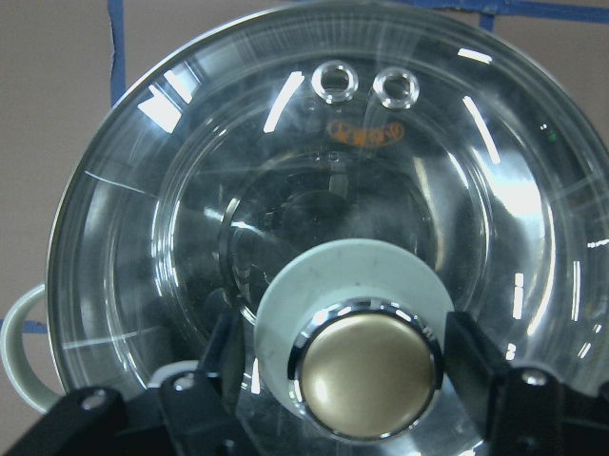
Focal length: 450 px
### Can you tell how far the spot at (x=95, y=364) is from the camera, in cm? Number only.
18.4

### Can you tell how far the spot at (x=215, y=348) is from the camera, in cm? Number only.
12.5

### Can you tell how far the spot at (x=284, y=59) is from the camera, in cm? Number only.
18.3

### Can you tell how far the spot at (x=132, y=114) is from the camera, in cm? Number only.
16.8

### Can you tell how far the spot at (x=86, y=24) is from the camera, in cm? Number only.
27.6

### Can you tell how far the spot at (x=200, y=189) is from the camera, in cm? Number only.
24.4

